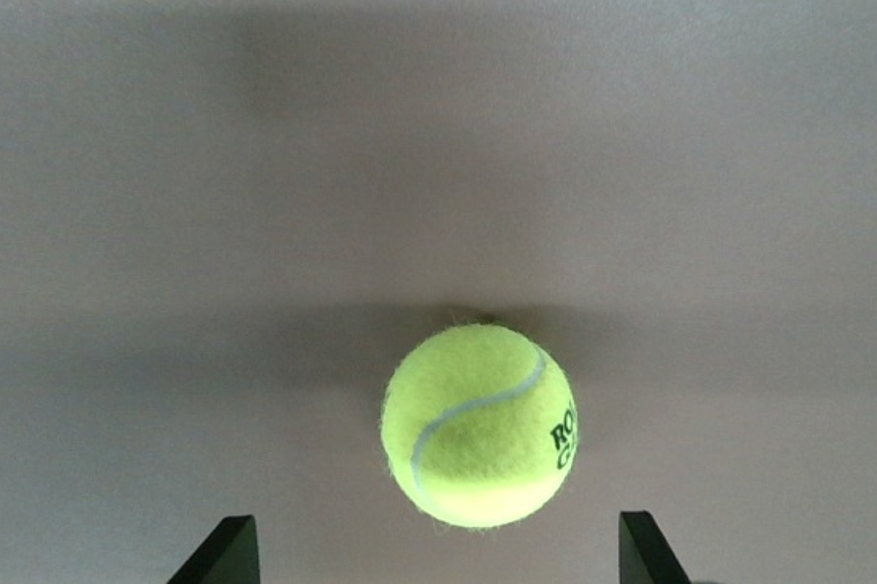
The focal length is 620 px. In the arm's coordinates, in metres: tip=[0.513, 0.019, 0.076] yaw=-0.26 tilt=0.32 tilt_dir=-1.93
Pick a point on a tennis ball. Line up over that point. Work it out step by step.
Tennis ball: pixel (478, 416)
Where the gripper would land: (445, 463)
Gap right in the picture ≈ 0.010 m
Gap up in the picture ≈ 0.013 m
Picture right, in the arm's axes = (cos(yaw), sin(yaw)) = (cos(-0.26), sin(-0.26)) = (0.966, -0.257)
Picture up, in the arm's axes = (-sin(yaw), cos(yaw)) = (0.257, 0.966)
Move = gap right × picture right + gap up × picture up = 0.010 × (0.966, -0.257) + 0.013 × (0.257, 0.966) = (0.013, 0.010) m
New position = tip + move = (0.513, 0.019) + (0.013, 0.010) = (0.526, 0.029) m
Distance to move = √(0.013² + 0.010²) = 0.016 m
Already lined up (within 0.02 m)? 0.016 < 0.02, so yes
